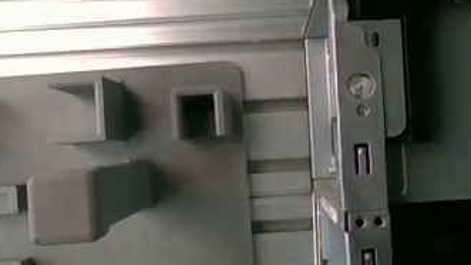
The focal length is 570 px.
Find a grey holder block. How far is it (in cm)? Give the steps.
Location: (76, 203)
Endpoints: (86, 169), (94, 239)
Apparent size = sqrt((94 - 86)^2 + (239 - 169)^2) = 70 px
Real size ≈ 2.9 cm
Distance from the camera = focal length * real size / apparent size = 570 * 2.9 / 70 = 23.6 cm
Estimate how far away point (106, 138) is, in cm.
32.9
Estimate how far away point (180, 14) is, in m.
0.376
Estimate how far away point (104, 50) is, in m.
0.375
